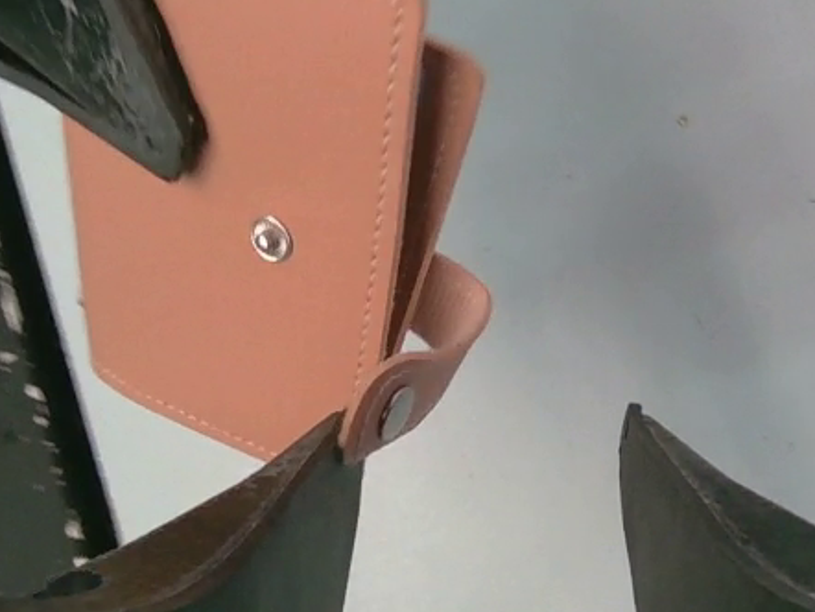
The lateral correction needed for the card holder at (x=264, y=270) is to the left.
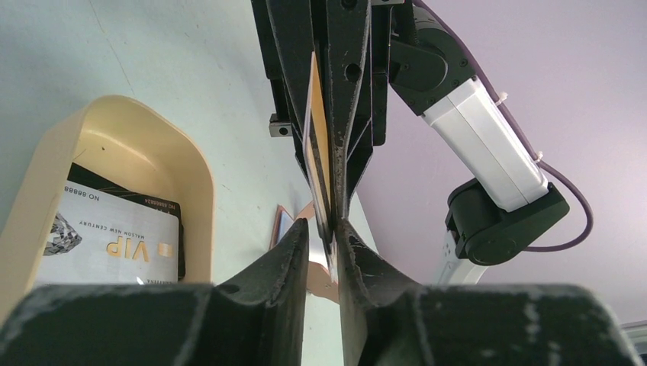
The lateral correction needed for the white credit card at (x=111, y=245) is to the left.
